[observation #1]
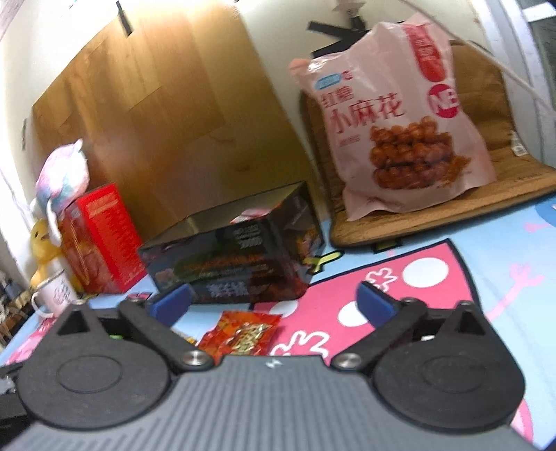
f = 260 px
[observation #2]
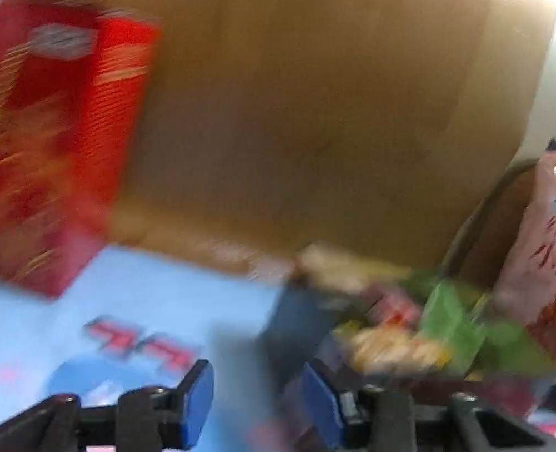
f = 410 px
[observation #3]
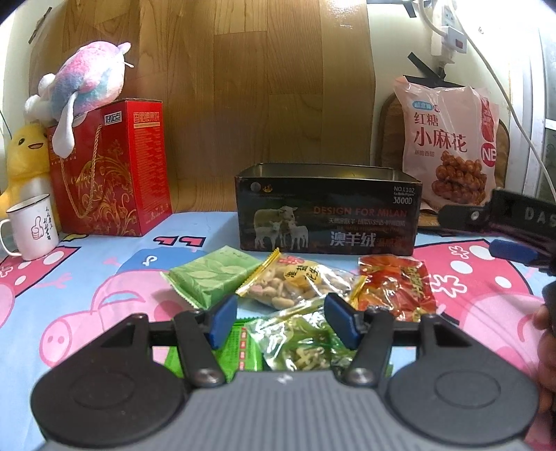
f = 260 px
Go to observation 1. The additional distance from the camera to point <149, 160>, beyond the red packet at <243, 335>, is 24.6 cm.
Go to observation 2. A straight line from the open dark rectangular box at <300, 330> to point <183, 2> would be 26.7 cm long.
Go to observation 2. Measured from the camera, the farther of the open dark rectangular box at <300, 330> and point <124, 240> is point <124, 240>.
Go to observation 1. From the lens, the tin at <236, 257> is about 22.9 cm away.
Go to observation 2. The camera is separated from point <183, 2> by 29.6 cm.
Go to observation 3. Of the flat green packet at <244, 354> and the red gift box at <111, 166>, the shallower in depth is the flat green packet.
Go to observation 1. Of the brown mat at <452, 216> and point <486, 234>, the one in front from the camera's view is point <486, 234>.
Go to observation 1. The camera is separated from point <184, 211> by 46.1 cm.
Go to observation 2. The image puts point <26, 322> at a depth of 22.4 cm.
